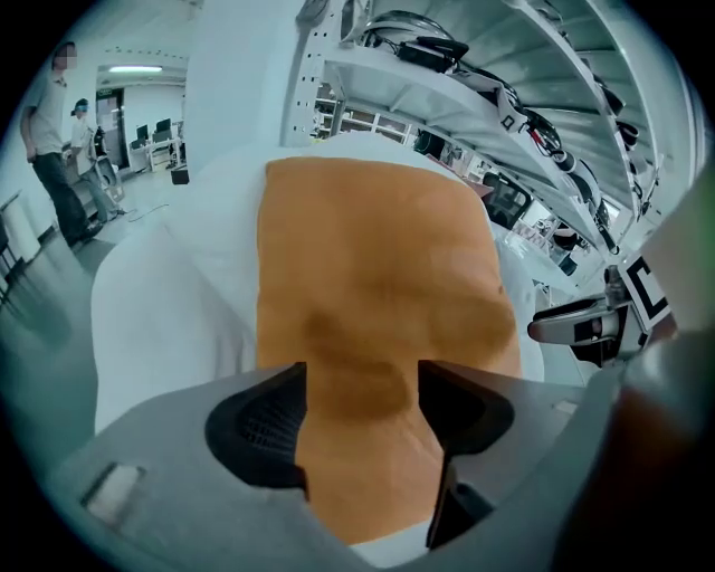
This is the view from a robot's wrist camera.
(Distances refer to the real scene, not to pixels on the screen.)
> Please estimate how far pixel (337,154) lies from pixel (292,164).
3.7 inches
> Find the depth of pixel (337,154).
9.8 inches
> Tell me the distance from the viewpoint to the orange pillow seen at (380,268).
6.3 inches
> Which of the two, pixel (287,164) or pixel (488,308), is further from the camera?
Pixel (287,164)
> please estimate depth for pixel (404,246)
6.6 inches
